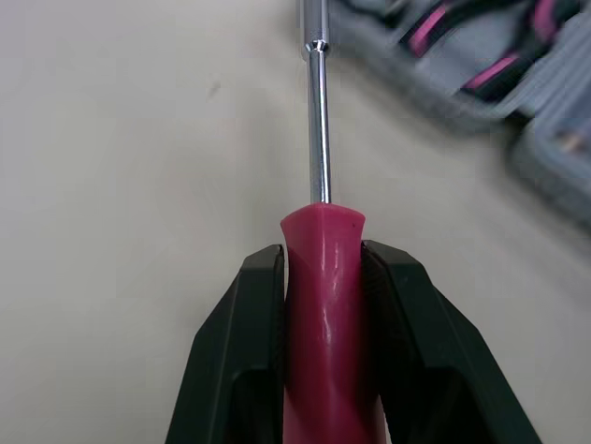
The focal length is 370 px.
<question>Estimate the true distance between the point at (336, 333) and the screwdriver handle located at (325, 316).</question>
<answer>0.4 cm</answer>
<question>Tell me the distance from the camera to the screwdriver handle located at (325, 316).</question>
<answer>7.5 cm</answer>
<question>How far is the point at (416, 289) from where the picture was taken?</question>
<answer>6.8 cm</answer>
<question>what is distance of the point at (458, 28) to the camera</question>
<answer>18.8 cm</answer>
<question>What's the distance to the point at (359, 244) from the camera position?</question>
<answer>8.8 cm</answer>
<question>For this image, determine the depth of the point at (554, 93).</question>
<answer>16.3 cm</answer>
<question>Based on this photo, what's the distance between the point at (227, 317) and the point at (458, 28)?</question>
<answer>19.4 cm</answer>
